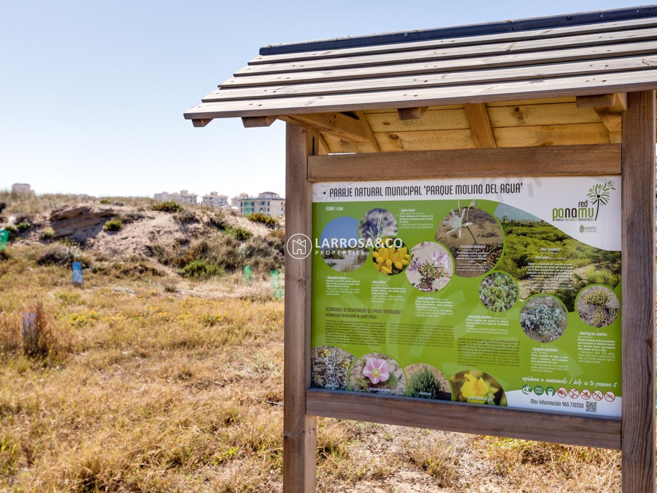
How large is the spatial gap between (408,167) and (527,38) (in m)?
1.05

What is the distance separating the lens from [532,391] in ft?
8.55

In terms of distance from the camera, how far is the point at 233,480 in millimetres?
3813

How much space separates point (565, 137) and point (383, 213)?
1713mm

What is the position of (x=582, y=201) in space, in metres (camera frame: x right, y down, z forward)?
(1.29, -0.23, 2.55)

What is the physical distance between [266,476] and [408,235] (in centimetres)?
235

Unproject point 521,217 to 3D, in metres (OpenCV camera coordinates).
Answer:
(1.02, -0.15, 2.65)

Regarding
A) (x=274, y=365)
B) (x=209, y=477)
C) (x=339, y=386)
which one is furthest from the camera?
(x=274, y=365)

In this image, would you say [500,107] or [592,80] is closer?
[592,80]

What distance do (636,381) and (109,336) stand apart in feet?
24.8

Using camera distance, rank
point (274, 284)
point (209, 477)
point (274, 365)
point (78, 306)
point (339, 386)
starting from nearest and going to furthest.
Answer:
point (339, 386)
point (209, 477)
point (274, 365)
point (78, 306)
point (274, 284)

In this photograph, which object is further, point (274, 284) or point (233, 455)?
point (274, 284)

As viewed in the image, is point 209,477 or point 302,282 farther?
point 209,477

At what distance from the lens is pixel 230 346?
768 centimetres

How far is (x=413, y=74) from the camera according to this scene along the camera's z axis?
289cm

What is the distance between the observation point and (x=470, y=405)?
266 cm

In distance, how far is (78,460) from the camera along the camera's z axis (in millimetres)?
3937

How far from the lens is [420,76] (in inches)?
111

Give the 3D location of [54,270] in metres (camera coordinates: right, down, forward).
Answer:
(-8.27, 0.71, 15.64)

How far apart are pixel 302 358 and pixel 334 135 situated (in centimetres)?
182

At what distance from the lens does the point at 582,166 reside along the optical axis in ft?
8.28

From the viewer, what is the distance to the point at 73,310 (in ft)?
34.0

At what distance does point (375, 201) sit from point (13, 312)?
836 cm
